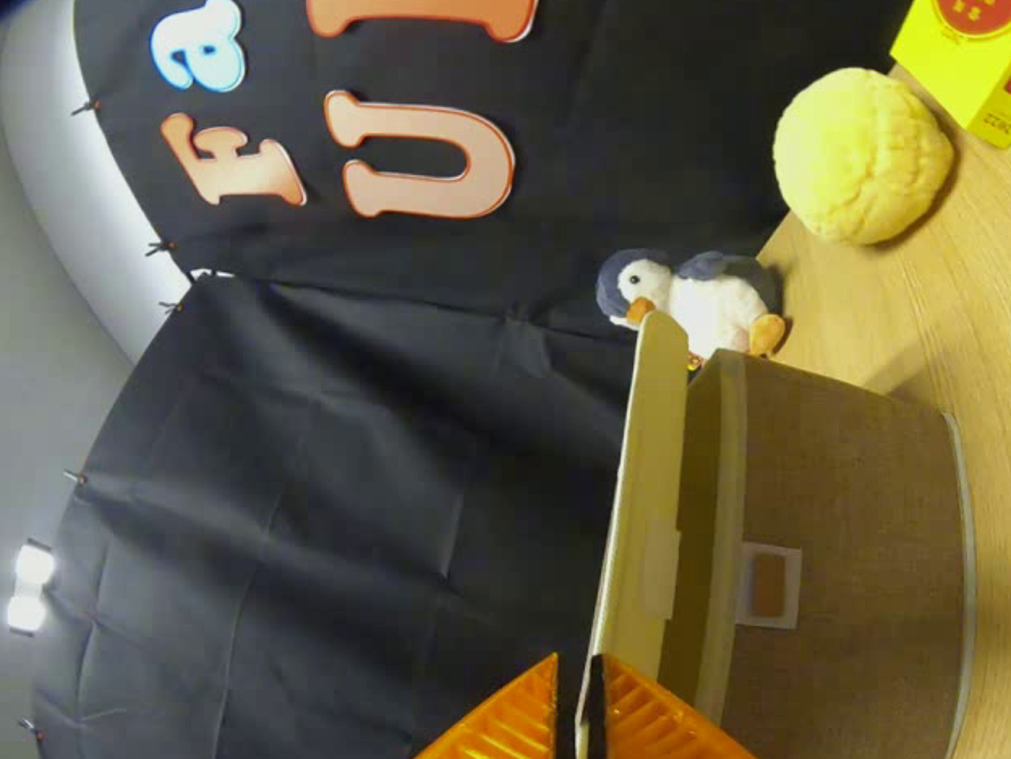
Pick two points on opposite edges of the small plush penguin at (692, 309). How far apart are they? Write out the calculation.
Actual span ~ 19.3 cm
Opposite edges: (599, 307), (776, 311)
Apparent span = sqrt((776 - 599)**2 + (311 - 307)**2) = 177 px
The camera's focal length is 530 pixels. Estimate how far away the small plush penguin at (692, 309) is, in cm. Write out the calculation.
Distance = focal length * actual span / apparent span = 530 * 19.3 / 177 = 57.8 cm
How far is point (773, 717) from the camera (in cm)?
16.4
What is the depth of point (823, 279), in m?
0.48
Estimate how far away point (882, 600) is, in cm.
20.0
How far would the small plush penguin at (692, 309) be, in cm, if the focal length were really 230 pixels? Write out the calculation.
Distance = focal length * actual span / apparent span = 230 * 19.3 / 177 = 25.1 cm
